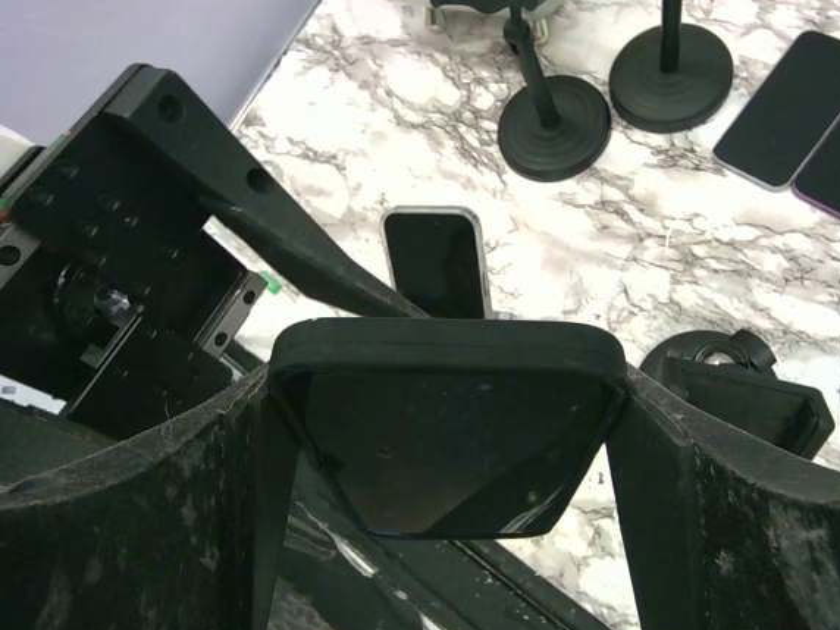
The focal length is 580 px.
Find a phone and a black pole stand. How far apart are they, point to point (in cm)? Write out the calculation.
Phone: at (824, 69), depth ~ 49.4 cm
Black pole stand: at (664, 91), depth ~ 52.6 cm
Difference in the image plane ~ 13.0 cm
Depth difference = 52.6 - 49.4 = 3.2 cm
Distance = sqrt(difference in the image plane**2 + depth difference**2) = sqrt(13.0**2 + 3.2**2) = 13.4 cm
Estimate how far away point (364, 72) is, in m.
0.676
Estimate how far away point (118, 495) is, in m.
0.069
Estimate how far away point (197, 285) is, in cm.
21.0
